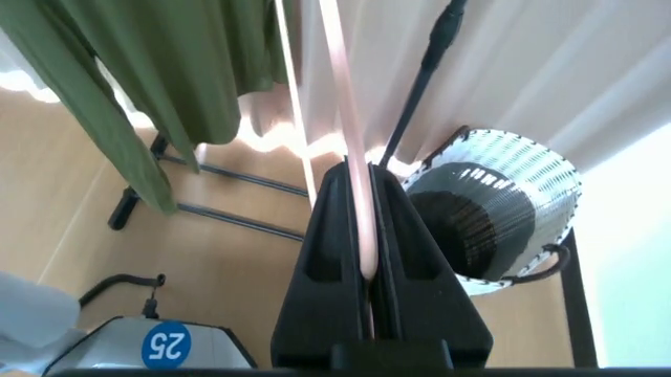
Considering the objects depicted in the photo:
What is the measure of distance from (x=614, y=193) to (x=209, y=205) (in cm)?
124.5

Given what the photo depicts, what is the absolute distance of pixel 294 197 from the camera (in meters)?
1.12

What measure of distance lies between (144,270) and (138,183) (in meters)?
0.41

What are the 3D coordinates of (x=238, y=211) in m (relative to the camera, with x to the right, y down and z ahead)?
(-0.305, 0.073, 1.086)

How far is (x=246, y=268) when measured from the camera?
3.368 feet

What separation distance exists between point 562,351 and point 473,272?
0.38 m

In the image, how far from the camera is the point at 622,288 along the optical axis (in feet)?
3.16

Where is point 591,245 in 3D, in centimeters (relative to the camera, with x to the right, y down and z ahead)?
(82.4, 18.4, 107.3)

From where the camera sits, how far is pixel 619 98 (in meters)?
0.83

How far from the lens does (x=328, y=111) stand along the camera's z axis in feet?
3.43

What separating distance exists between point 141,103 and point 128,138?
0.220 ft

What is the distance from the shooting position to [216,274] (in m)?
1.01

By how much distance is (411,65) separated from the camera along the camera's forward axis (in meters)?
0.82

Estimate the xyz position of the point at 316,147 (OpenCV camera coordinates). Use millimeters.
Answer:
(-63, -144, 1197)

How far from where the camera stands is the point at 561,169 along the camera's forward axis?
782mm

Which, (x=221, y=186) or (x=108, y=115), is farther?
(x=221, y=186)

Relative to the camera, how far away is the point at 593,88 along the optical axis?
2.661 ft

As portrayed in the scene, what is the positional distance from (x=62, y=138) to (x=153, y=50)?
79.6 centimetres

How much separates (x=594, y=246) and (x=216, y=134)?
3.852 feet

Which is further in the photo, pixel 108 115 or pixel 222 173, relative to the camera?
pixel 222 173
